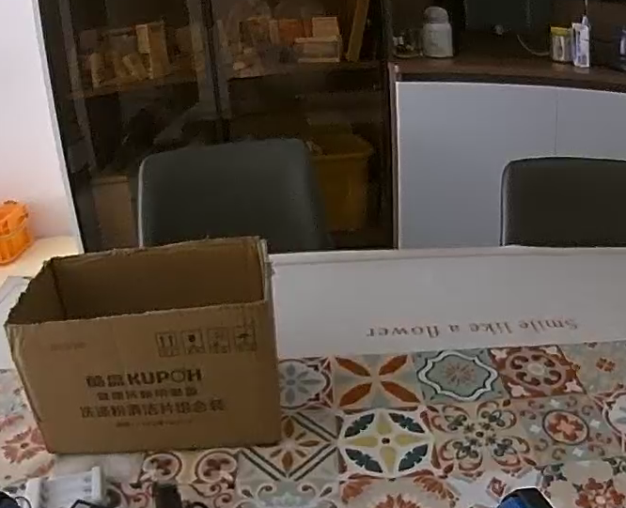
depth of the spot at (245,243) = 58.7 cm
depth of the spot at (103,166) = 151.9 cm
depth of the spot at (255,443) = 51.1 cm
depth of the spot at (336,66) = 140.8 cm
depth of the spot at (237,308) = 45.4 cm
